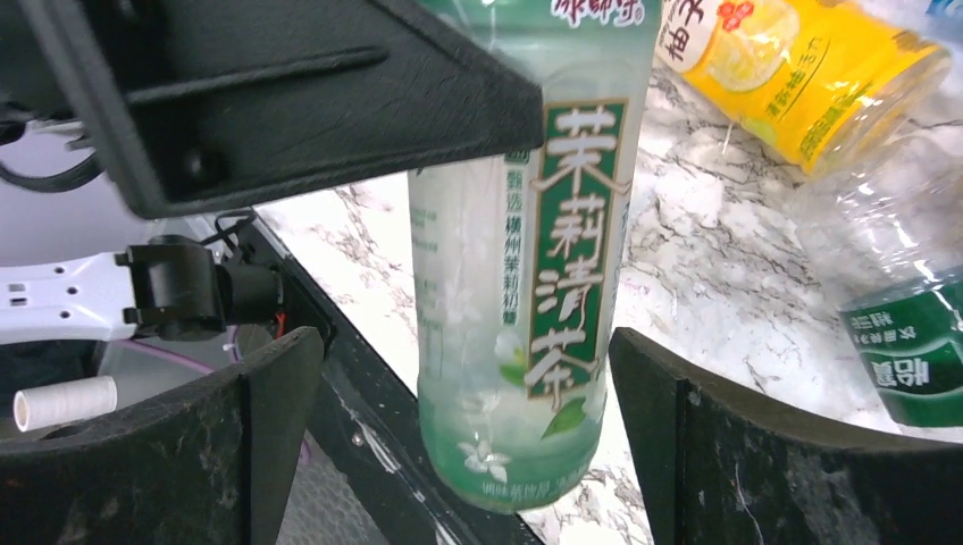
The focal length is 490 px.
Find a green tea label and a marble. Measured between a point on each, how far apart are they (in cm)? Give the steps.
Green tea label: pixel (907, 329), depth: about 20.2 cm
Marble: pixel (720, 295), depth: about 29.6 cm
Gap across the image: about 3.5 cm
Depth gap = 29.6 - 20.2 = 9.4 cm
Total distance = sqrt(gap across the image^2 + depth gap^2) = sqrt(3.5^2 + 9.4^2) = 10.0 cm
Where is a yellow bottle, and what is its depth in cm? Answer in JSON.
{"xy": [813, 74], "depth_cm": 21.1}
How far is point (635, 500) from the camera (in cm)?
32.4
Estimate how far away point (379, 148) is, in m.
0.105
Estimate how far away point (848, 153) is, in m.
0.214
